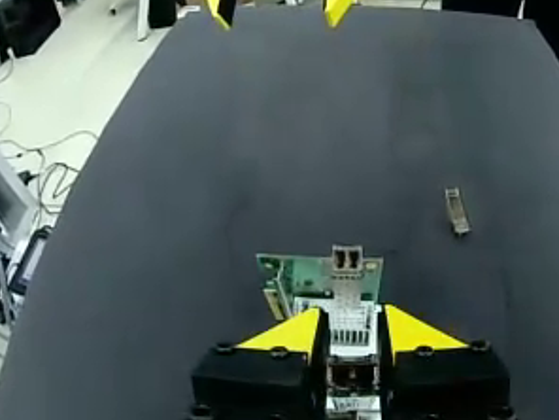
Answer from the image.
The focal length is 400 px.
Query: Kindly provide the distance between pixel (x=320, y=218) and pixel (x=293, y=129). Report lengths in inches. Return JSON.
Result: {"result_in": 5.2}
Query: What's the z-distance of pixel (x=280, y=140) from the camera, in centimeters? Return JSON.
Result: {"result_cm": 46.0}
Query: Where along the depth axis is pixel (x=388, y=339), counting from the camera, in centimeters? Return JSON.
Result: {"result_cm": 10.9}
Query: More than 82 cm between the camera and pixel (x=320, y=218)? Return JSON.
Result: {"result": false}
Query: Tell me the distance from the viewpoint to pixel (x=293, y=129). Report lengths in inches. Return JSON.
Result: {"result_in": 18.4}
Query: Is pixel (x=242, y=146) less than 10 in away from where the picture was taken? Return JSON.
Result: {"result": false}
